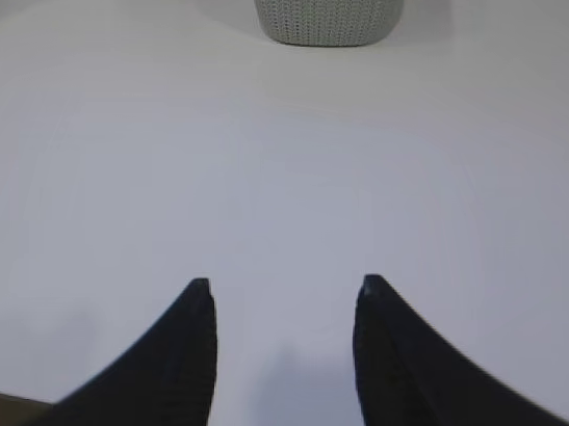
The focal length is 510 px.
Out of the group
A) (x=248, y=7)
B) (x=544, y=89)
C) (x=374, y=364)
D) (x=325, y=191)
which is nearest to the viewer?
(x=374, y=364)

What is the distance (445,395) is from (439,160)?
37.3 cm

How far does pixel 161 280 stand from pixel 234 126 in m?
0.154

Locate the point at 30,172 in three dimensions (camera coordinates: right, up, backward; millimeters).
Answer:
(-208, 33, -421)

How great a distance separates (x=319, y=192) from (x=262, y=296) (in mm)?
99

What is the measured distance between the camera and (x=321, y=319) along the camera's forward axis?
13.79 inches

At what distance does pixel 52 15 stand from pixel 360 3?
1.072 ft

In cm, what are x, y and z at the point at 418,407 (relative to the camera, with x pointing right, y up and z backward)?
(1.9, -2.8, -7.5)

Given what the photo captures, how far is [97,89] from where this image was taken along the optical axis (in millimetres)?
474

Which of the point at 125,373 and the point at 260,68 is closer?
the point at 125,373

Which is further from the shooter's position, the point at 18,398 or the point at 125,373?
the point at 18,398

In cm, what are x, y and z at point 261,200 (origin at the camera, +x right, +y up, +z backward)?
(-1.8, 1.0, -40.4)

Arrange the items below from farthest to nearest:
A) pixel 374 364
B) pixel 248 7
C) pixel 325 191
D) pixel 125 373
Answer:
pixel 248 7, pixel 325 191, pixel 374 364, pixel 125 373

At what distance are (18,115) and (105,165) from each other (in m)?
0.106

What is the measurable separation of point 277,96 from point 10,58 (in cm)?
26.6

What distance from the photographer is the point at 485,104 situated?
1.507 ft

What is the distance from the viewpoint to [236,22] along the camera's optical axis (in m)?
0.529

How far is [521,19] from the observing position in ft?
1.730

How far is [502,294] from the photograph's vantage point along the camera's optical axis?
35.9 centimetres

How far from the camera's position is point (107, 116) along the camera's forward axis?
45.5cm

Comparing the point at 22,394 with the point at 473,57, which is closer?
the point at 22,394

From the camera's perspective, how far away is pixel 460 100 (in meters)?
0.463

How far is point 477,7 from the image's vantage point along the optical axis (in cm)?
53.8
